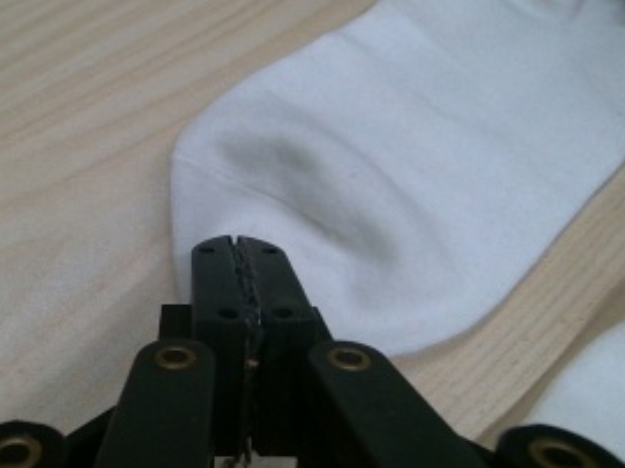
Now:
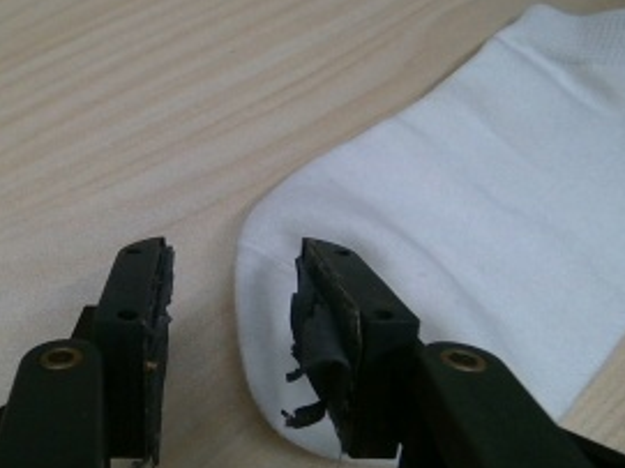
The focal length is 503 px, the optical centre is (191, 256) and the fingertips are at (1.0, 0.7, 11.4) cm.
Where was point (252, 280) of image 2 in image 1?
[186, 192]
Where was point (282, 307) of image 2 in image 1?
[218, 218]
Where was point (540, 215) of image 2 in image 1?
[480, 118]
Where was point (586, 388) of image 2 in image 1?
[524, 282]
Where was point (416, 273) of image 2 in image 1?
[348, 174]
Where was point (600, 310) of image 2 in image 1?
[540, 204]
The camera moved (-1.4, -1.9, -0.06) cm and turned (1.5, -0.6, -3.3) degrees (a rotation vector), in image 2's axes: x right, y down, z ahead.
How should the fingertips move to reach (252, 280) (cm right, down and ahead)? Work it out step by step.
Same point in image 1: (186, 192)
Lens distortion: small
Corrected for the turn = (186, 192) rotated by (-1.5, 0.6, 3.3) degrees = (195, 205)
Disparity in y = 205 − 280 = -75 px
Pixels from centre = 205 − 256 = -51 px
Depth = (focal length × move down − pixels from centre × move ahead) ÷ disparity = (503 × (-1.9) − (-51) × (-0.06)) ÷ (-75) = (-955.7 − 3.06) ÷ (-75) = -958.76 ÷ (-75) = 12.8 cm
Right of the camera = (x − centre x) × depth ÷ focal length = (252 − 191) × 12.8 ÷ 503 = 1.6 cm
Down from the camera = (y − centre y) × depth ÷ focal length = (280 − 256) × 12.8 ÷ 503 = 0.6 cm
From the fingertips = (right, down, depth) − fingertips = (1.6, 0.6, 12.8) − (1.0, 0.7, 11.4) = (0.6, -0.1, 1.4) cm
Would closing now pinch that exact spot? maybe
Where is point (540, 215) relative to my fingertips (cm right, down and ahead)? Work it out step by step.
Same point in image 1: (480, 118)
Lens distortion: small
Corrected for the turn = (480, 118) rotated by (-1.5, 0.6, 3.3) degrees = (492, 148)
Disparity in y = 148 − 215 = -67 px
Pixels from centre = 148 − 256 = -108 px
Depth = (focal length × move down − pixels from centre × move ahead) ÷ disparity = (503 × (-1.9) − (-108) × (-0.06)) ÷ (-67) = (-955.7 − 6.48) ÷ (-67) = -962.18 ÷ (-67) = 14.4 cm
Right of the camera = (x − centre x) × depth ÷ focal length = (540 − 191) × 14.4 ÷ 503 = 10.0 cm
Down from the camera = (y − centre y) × depth ÷ focal length = (215 − 256) × 14.4 ÷ 503 = -1.2 cm
From the fingertips = (right, down, depth) − fingertips = (10.0, -1.2, 14.4) − (1.0, 0.7, 11.4) = (9.0, -1.9, 3.0) cm
Would closing now pinch that exact spot? no
